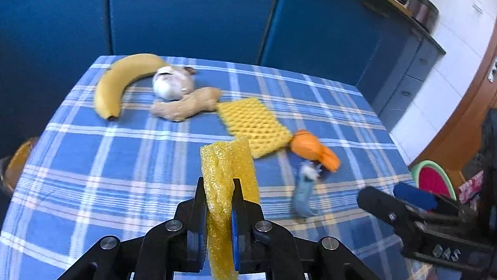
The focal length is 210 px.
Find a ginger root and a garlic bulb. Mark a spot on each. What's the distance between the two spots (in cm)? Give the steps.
Ginger root: pixel (184, 106), depth ≈ 24.9 cm
Garlic bulb: pixel (170, 85), depth ≈ 25.9 cm
Difference in the image plane ≈ 3.5 cm
Depth difference = 25.9 - 24.9 = 1.0 cm
Straight-line distance = sqrt(difference in the image plane^2 + depth difference^2) = sqrt(3.5^2 + 1.0^2) = 3.6 cm
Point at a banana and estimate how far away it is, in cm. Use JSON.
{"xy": [115, 85], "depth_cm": 24.6}
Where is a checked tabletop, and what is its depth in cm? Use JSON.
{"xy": [121, 186], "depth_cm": 18.2}
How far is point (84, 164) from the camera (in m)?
0.188
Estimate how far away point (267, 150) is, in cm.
22.3
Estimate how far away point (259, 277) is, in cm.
14.2
